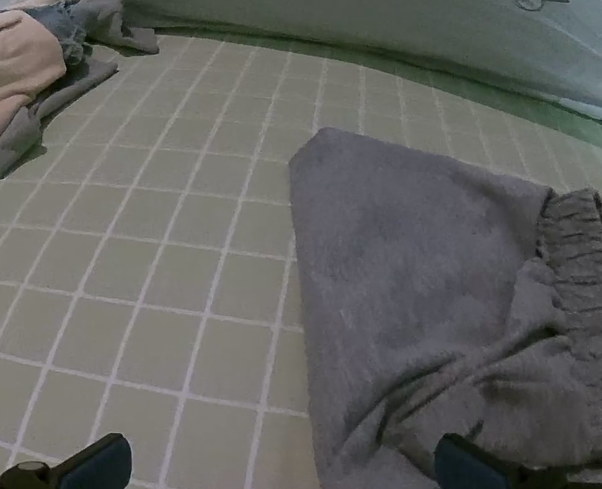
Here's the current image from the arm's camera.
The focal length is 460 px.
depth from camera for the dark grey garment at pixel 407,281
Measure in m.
about 0.219 m

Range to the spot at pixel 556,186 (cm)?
about 35.2 cm

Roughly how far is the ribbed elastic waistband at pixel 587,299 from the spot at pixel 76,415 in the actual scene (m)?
about 0.274 m

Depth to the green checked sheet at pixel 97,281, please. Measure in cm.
about 23.7 cm

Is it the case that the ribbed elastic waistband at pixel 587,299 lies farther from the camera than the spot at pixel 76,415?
yes

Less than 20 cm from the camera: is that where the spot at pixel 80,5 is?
no

